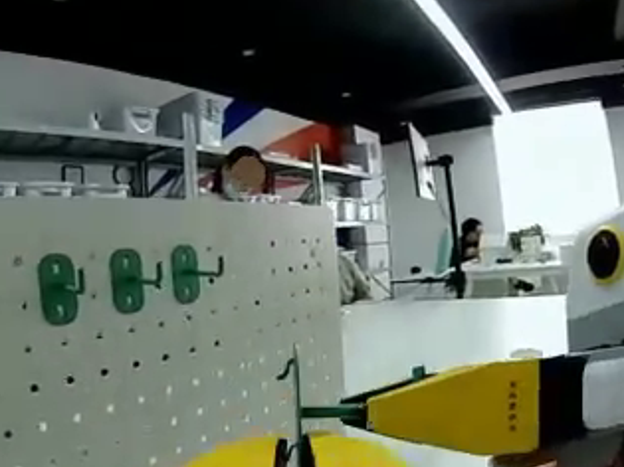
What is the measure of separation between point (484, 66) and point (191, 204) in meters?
4.110

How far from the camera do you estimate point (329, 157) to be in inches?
194.66

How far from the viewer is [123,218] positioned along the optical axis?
0.874 ft

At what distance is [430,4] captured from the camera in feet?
8.316

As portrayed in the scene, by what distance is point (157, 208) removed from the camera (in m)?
0.291

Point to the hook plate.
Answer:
[298,408]

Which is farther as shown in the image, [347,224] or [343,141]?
[343,141]

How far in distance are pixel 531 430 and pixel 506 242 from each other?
408.4cm

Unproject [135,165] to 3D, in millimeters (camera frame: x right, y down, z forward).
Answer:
(-1375, -542, 3058)

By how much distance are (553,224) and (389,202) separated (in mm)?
2209

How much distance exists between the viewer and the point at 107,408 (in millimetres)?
241

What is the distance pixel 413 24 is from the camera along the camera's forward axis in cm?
329.9

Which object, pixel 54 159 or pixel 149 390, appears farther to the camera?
pixel 54 159

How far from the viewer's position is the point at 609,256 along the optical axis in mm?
156

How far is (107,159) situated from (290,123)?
2382mm

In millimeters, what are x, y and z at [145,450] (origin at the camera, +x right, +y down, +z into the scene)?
(-119, 158, 258)

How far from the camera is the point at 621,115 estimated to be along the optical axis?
436.4cm

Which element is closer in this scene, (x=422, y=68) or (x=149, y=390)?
(x=149, y=390)
